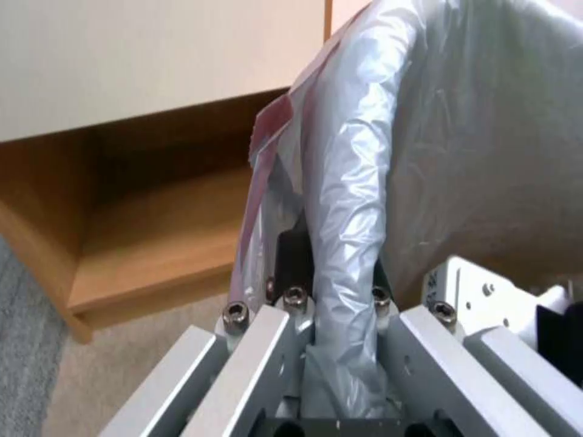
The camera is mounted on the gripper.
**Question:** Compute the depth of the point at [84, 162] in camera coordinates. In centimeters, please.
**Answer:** 53.7 cm

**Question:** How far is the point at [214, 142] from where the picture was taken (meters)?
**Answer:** 0.653 m

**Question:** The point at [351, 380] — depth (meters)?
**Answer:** 0.091 m

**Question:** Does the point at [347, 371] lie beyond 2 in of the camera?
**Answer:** yep

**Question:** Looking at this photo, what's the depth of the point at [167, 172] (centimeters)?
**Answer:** 59.8 cm

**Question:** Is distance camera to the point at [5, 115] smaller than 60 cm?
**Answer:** yep

